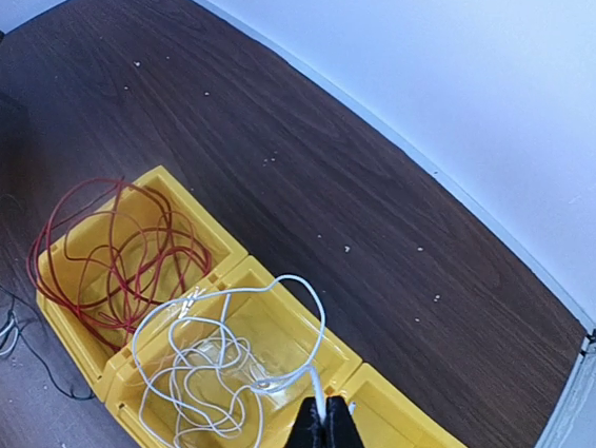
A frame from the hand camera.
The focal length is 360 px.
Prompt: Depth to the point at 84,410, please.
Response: 26.6 centimeters or so.

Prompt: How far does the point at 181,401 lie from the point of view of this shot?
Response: Close to 28.2 centimeters.

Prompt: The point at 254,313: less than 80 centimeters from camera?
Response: yep

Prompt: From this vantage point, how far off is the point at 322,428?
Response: That's 7.8 centimeters.

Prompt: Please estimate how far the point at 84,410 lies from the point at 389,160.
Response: The distance is about 44.6 centimeters.

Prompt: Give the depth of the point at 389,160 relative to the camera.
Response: I'd estimate 44.1 centimeters.

